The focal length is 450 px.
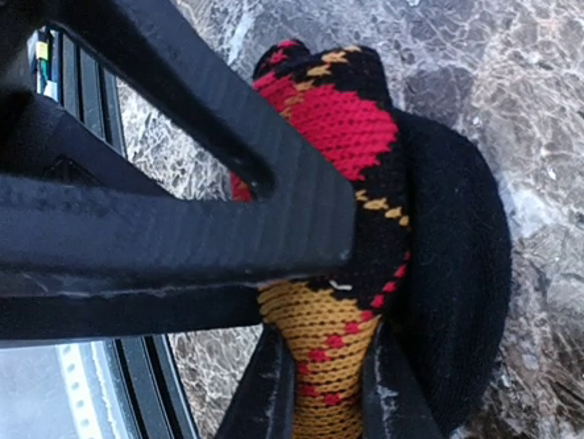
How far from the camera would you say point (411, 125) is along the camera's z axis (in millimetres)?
85

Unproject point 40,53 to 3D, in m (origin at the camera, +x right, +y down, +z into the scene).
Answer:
(-0.210, -0.132, 0.316)

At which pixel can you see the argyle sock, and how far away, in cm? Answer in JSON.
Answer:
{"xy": [334, 127], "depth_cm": 7.5}

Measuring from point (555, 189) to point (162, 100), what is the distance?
0.074 meters

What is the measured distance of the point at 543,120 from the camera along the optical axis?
0.080 m

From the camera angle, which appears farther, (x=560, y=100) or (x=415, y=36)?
(x=415, y=36)

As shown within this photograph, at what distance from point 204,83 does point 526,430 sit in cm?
9.0

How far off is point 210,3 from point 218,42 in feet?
0.070

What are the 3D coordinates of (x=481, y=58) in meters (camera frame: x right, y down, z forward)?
(0.042, -0.035, 0.089)

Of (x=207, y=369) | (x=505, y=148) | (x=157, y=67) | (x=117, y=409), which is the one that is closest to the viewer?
(x=157, y=67)

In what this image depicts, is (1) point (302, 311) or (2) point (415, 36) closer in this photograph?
(1) point (302, 311)

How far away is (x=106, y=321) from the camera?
0.088 metres

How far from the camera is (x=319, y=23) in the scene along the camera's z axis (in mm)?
121

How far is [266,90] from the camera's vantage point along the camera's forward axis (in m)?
0.082

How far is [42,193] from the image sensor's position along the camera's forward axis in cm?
4.7

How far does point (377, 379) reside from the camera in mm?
66

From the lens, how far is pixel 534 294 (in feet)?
0.264

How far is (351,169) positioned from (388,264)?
0.017 meters
